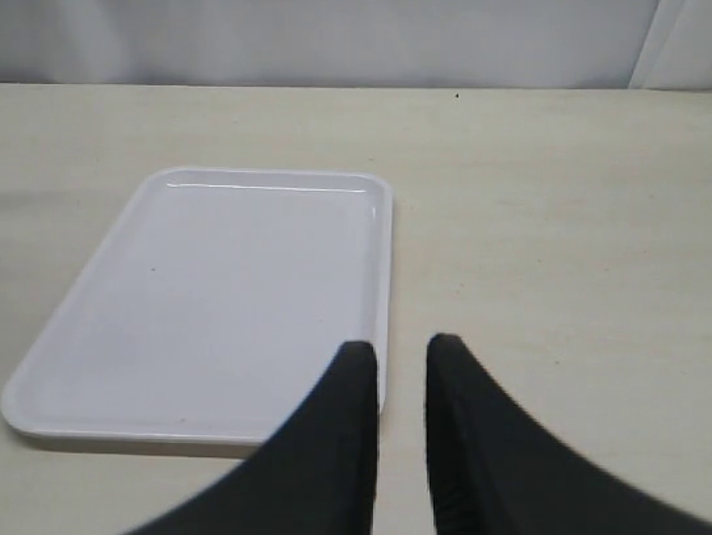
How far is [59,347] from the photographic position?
386 mm

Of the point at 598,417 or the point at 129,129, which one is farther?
the point at 129,129

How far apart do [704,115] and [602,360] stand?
408 millimetres

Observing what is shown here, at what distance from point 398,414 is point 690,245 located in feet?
0.883

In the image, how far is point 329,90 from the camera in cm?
70.0

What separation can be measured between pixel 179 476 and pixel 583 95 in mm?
576

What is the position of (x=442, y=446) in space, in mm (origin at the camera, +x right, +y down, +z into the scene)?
(13, 27, 101)

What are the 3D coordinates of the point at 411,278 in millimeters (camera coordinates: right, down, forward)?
(38, 7, 438)

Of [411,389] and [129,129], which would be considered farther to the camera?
[129,129]

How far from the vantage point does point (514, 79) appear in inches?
27.33

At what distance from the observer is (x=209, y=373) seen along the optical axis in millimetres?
371

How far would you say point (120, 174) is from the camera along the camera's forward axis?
0.548m

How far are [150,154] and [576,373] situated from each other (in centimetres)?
40.3

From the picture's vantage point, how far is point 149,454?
332 millimetres

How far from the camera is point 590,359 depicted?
1.243 ft

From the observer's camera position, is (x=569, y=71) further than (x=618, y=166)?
Yes

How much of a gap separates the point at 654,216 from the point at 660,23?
26.0cm

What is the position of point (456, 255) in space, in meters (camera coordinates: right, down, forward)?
(0.071, -0.008, 0.458)

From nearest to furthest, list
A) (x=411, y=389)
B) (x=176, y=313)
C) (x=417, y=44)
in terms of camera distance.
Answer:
(x=411, y=389)
(x=176, y=313)
(x=417, y=44)

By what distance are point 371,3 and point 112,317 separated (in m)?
0.416

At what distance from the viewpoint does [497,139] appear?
1.988 ft

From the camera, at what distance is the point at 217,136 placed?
23.87 inches

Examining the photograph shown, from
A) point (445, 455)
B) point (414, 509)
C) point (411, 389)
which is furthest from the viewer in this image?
point (411, 389)
